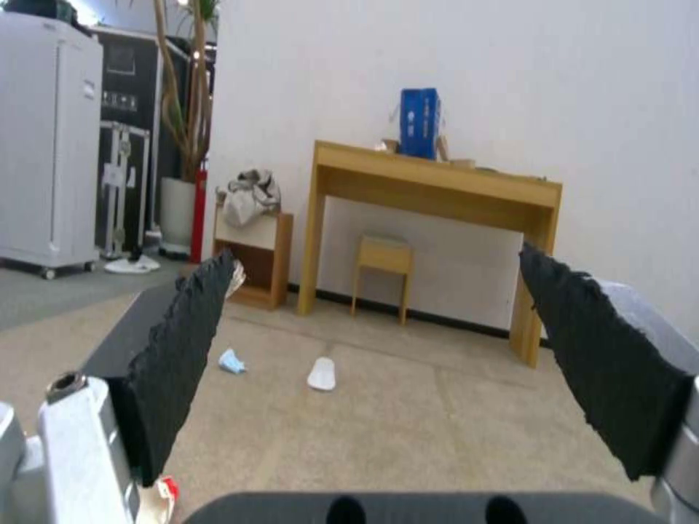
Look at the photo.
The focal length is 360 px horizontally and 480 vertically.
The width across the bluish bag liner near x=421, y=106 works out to 21.7 centimeters.
